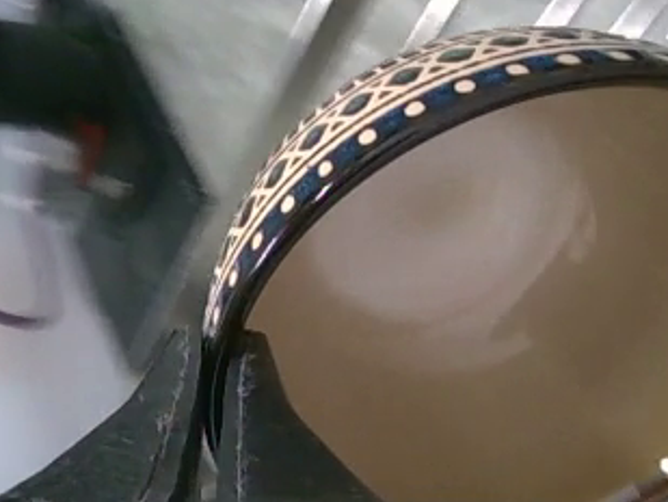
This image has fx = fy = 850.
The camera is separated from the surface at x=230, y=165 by 0.404 metres.
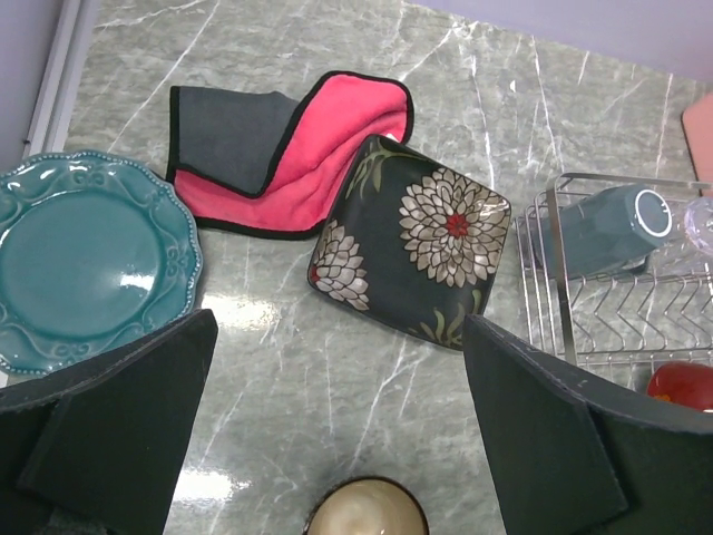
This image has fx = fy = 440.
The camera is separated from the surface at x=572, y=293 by 0.533 metres.
